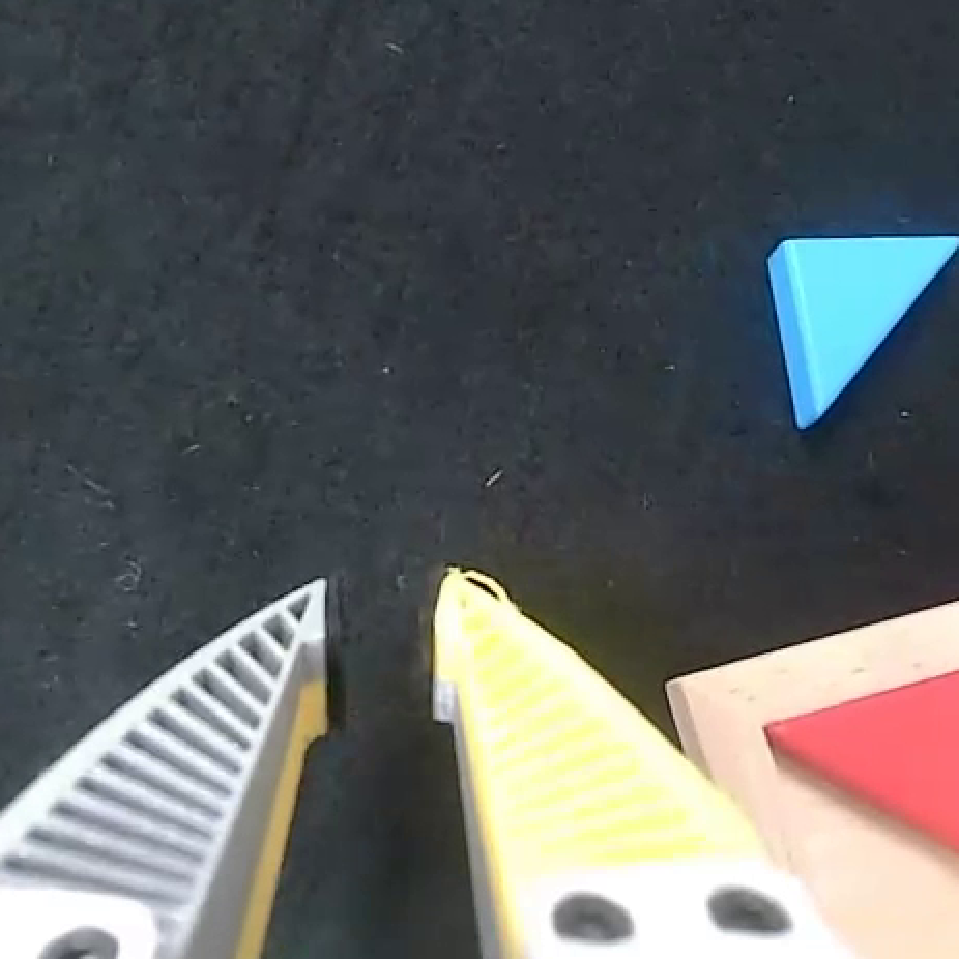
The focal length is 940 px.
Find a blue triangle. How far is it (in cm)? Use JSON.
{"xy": [844, 313], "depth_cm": 16.4}
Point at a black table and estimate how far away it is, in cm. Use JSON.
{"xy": [59, 228], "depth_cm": 17.4}
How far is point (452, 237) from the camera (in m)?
0.176
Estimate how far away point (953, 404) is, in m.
0.169
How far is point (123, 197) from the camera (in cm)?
17.7
